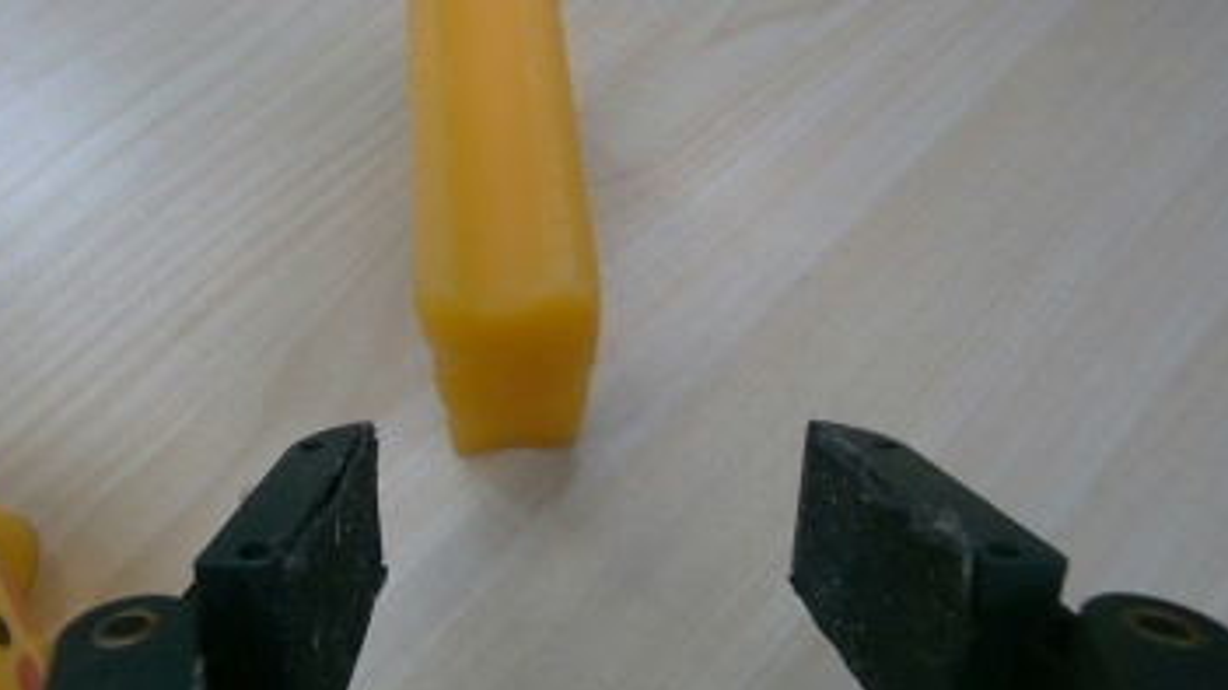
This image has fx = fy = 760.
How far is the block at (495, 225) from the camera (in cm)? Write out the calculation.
Real size ≈ 2.9 cm
Opposite edges: (412, 228), (591, 222)
Size in the image = √((591 − 412)² + (228 − 222)²) = 179 px
Depth = focal length × real size ÷ size in the image = 760 × 2.9 ÷ 179 = 12.3 cm
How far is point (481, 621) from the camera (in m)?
0.17
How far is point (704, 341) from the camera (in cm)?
19.1
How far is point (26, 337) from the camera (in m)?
0.20
